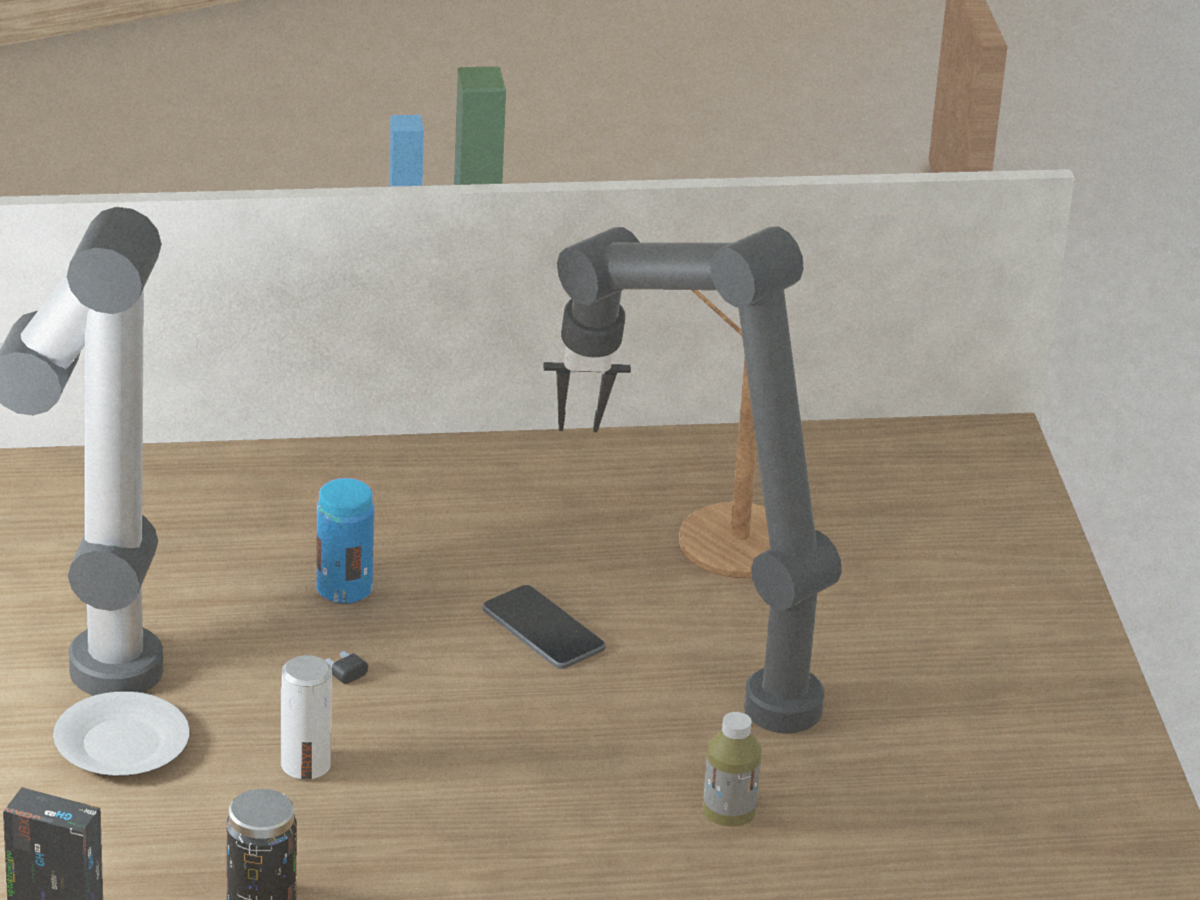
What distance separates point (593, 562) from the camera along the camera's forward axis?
4503 millimetres

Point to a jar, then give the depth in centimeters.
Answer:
(345, 541), 435.6 centimeters

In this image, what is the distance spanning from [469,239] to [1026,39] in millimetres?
3002

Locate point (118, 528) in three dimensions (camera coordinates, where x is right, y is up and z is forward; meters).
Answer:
(-0.517, -0.084, 4.138)

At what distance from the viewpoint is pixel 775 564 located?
4.141 meters

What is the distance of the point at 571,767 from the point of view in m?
4.182

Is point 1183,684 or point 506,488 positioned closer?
point 506,488

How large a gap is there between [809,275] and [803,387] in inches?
6.36

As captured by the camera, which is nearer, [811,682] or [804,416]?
[811,682]

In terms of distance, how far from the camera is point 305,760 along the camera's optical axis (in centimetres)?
412.1

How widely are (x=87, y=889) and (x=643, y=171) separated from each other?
10.614ft

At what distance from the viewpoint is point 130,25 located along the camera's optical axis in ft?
23.712

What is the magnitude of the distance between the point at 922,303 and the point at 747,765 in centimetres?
85.1

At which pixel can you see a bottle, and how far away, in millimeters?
(732, 773), 4071 millimeters

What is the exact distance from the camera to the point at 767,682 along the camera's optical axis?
13.922 feet

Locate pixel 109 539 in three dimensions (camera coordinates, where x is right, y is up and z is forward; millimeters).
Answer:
(-527, -96, 4145)

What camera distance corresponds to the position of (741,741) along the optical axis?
13.337ft

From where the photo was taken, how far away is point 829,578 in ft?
13.669

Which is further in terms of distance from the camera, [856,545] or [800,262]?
[856,545]
